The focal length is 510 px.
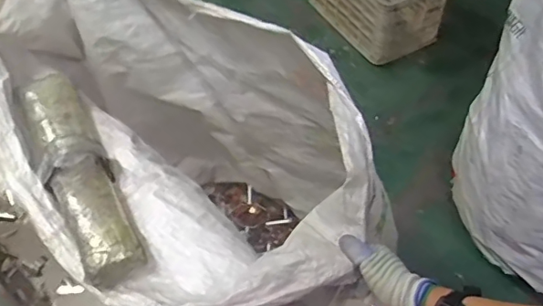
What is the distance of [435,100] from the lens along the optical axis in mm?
1959

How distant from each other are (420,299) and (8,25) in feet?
2.713

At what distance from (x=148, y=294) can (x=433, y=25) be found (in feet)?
5.154

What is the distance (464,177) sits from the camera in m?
1.365

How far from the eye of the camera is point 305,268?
641 millimetres

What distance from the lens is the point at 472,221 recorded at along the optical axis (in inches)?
51.36

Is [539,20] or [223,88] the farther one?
[539,20]

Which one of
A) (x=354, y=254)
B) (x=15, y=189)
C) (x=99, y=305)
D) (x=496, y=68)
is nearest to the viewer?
(x=354, y=254)

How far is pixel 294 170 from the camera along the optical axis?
1.140 meters

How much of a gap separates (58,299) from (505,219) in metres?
0.973

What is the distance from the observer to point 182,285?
761mm

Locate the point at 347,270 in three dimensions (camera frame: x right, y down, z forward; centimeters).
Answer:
(9.7, 15.0, 63.8)

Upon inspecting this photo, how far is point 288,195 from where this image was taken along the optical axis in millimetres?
1243

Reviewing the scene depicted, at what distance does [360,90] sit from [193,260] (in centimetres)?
142.7

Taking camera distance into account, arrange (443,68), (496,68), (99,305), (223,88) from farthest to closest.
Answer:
(443,68), (496,68), (223,88), (99,305)

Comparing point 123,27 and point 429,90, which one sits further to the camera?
point 429,90

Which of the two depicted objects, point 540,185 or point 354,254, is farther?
point 540,185

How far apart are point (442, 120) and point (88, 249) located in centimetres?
136.5

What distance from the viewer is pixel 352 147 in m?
0.666

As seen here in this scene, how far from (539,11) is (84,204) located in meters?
1.082

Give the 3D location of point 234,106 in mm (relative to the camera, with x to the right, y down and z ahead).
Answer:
(-68, -89, 1034)

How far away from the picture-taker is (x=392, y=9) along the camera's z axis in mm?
1858

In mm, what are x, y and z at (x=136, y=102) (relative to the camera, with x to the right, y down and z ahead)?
(-324, -121, 1342)
